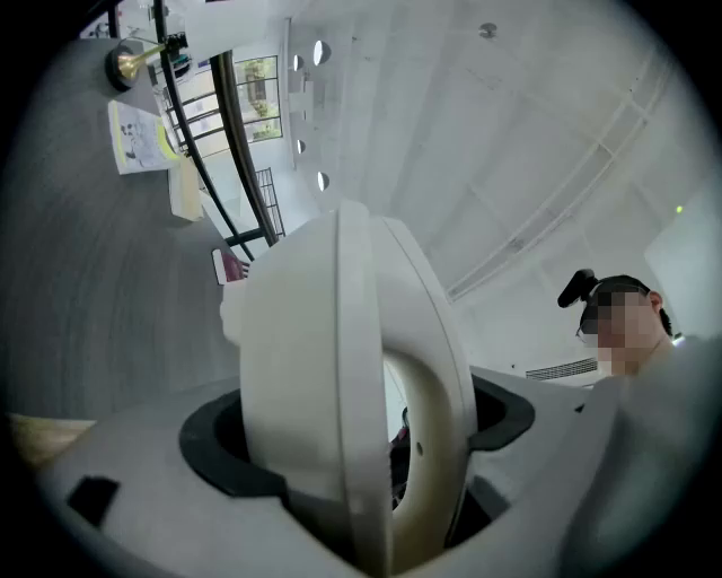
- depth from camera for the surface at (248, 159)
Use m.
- 0.592 m.
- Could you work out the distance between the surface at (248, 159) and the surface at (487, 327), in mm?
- 3551 mm.
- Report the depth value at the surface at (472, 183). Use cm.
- 208.4 cm.
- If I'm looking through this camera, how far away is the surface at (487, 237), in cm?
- 218.3 cm.
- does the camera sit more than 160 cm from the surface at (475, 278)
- Yep.
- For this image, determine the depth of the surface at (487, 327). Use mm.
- 2518 mm.
